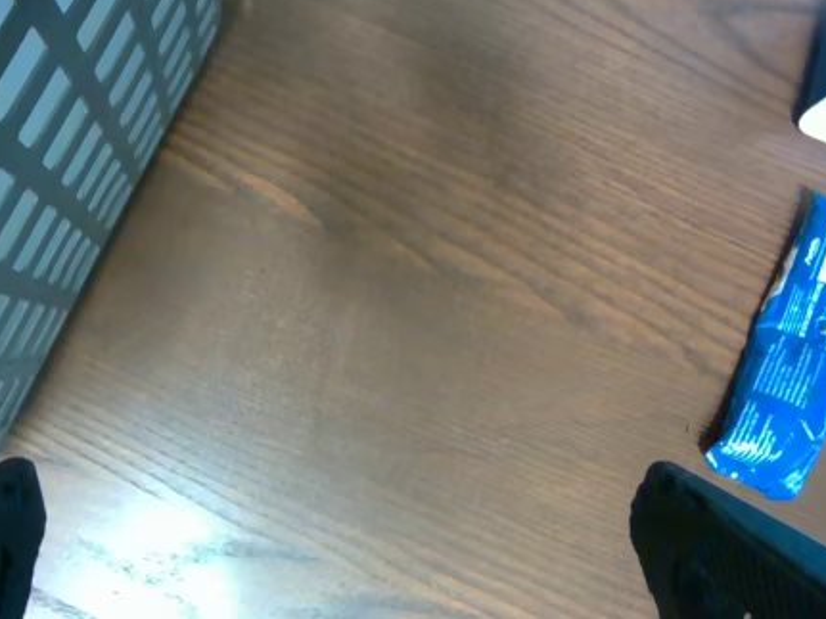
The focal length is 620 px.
Looking at the image, how far left or right of the fingertips is the blue packet in centimetres? Use a full sentence. -> Laterally, the blue packet lies away from the gripper tips by 28.6 cm right.
What advance is still needed to bring the fingertips level with the blue packet in centimetres? Use a full sentence. -> The fingertips would draw level with the blue packet after a forward move of 24.9 cm.
